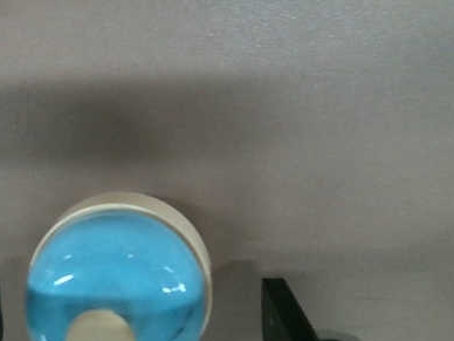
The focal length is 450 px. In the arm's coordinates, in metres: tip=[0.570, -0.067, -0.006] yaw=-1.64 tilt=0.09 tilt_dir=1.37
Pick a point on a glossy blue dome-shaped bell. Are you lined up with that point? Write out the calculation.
Glossy blue dome-shaped bell: pixel (117, 304)
Going straight down, the gripper lands at: (130, 288)
Offset right in the picture ≈ 0.000 m
Offset up in the picture ≈ 0.011 m (measured in the arm's xy plane; from this camera angle, the point appears below the landing spot)
Picture right, in the arm's axes = (cos(yaw), sin(yaw)) = (cos(-1.64), sin(-1.64)) = (-0.069, -0.998)
Picture up, in the arm's axes = (-sin(yaw), cos(yaw)) = (0.998, -0.069)
Move = offset right × picture right + offset up × picture up = 0.000 × (-0.069, -0.998) + 0.011 × (0.998, -0.069) = (0.011, -0.001) m
Target = tip + move = (0.570, -0.067) + (0.011, -0.001) = (0.581, -0.068) m
Distance to move = √(0.011² + (-0.001)²) = 0.011 m
Lined up (within 0.02 m)? 0.011 < 0.02, so yes
